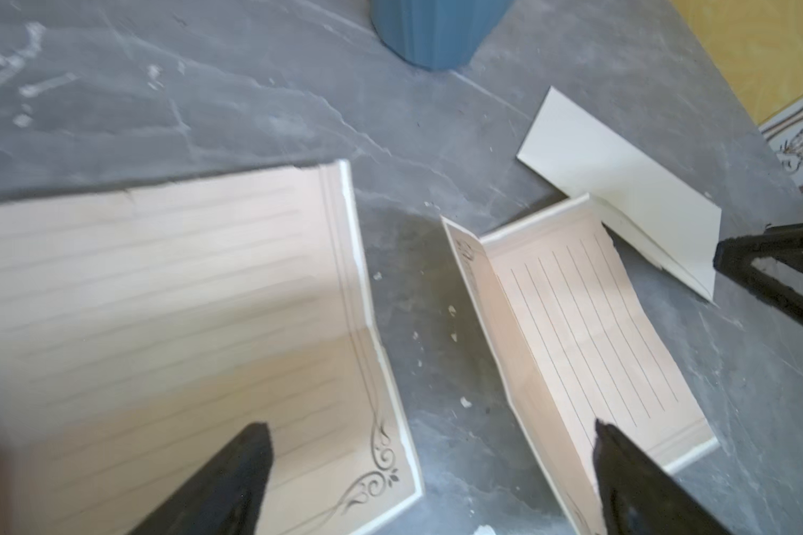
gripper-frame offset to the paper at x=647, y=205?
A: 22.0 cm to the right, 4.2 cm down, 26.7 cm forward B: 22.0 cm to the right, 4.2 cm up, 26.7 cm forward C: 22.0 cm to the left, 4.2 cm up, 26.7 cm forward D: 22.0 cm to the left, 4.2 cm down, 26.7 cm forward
A: 22.0 cm to the right, 4.2 cm down, 26.7 cm forward
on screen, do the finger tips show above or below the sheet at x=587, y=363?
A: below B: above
A: below
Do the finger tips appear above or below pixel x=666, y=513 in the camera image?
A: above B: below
A: above
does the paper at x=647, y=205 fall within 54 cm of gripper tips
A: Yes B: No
A: Yes
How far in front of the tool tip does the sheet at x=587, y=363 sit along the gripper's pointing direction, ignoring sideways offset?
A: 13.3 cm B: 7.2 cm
A: 13.3 cm
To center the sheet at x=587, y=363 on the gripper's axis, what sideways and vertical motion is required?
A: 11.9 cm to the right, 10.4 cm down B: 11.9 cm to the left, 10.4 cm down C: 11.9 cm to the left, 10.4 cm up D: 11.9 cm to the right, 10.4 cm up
A: 11.9 cm to the right, 10.4 cm down
